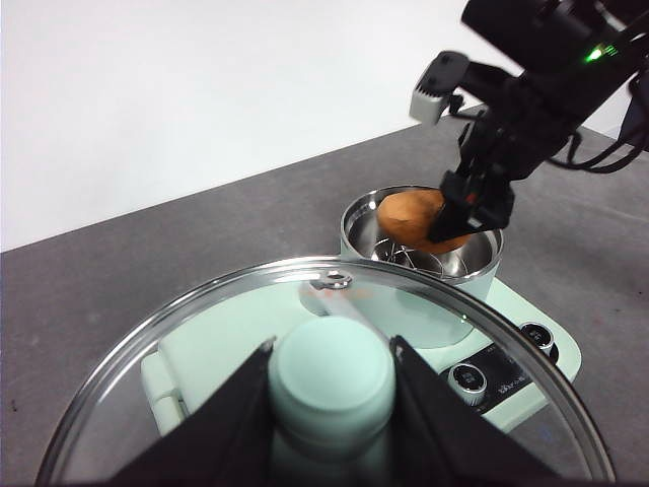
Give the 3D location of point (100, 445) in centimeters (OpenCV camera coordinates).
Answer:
(-6.9, 6.0, 13.7)

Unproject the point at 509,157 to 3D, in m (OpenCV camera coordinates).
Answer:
(0.136, -0.066, 0.355)

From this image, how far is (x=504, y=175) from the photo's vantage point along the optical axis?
1.202ft

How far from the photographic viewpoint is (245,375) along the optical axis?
99 millimetres

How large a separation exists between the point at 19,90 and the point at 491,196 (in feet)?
1.830

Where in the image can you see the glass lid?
[335,375]

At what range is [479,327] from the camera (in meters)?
0.164

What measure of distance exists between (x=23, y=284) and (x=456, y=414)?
2.168 feet

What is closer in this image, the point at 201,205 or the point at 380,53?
the point at 201,205

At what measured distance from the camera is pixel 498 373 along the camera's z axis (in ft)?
1.354

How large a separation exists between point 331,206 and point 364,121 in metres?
0.246

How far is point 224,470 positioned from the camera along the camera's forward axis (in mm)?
71

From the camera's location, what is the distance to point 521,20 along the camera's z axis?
28.0cm

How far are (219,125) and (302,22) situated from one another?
0.669 feet

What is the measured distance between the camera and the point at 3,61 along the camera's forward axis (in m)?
0.533

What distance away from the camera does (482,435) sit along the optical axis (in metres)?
0.076

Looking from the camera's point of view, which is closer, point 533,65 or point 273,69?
point 533,65

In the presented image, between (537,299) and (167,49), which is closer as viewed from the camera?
(537,299)
